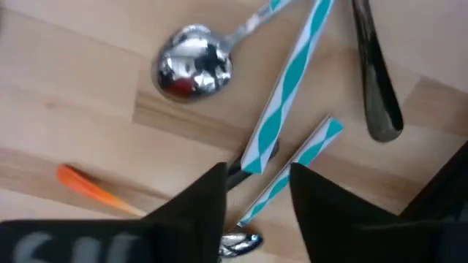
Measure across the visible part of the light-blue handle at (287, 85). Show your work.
Real span ≈ 1.2 cm
Opposite edges: (277, 80), (296, 89)
Apparent span = sqrt((296 - 277)^2 + (89 - 80)^2) = 21 px
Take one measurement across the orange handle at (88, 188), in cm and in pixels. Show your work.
Real span ≈ 5.5 cm
Opposite edges: (57, 169), (125, 211)
Apparent span = sqrt((125 - 57)^2 + (211 - 169)^2) = 80 px
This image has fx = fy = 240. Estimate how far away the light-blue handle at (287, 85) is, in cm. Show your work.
Depth = focal length * real span / apparent span = 240 * 1.2 / 21 = 13.7 cm
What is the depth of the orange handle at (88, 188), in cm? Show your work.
Depth = focal length * real span / apparent span = 240 * 5.5 / 80 = 16.5 cm
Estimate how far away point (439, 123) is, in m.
0.15
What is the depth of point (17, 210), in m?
0.18
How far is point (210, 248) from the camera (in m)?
0.07
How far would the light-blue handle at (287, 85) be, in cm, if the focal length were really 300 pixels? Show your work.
Depth = focal length * real span / apparent span = 300 * 1.2 / 21 = 17.1 cm
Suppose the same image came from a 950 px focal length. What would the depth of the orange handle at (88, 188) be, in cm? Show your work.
Depth = focal length * real span / apparent span = 950 * 5.5 / 80 = 65.3 cm
